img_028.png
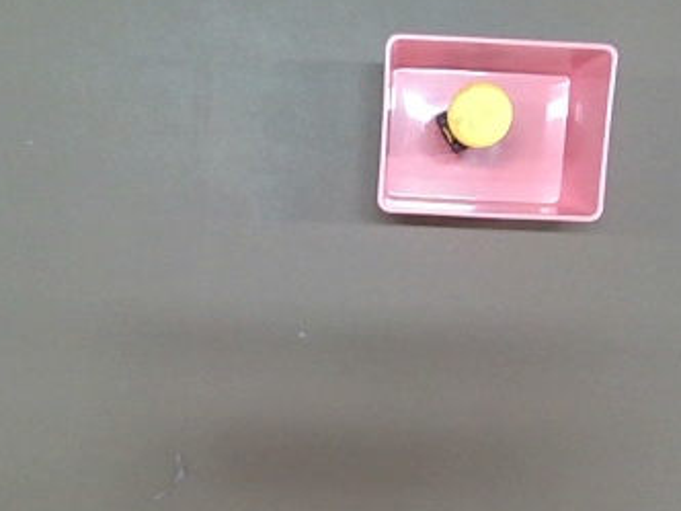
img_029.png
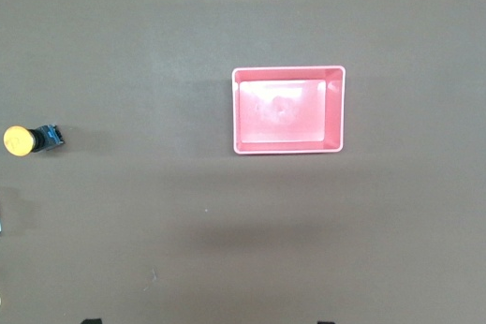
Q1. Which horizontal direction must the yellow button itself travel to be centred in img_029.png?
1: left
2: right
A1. 2

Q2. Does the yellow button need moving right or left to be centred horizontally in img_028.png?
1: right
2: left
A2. 2

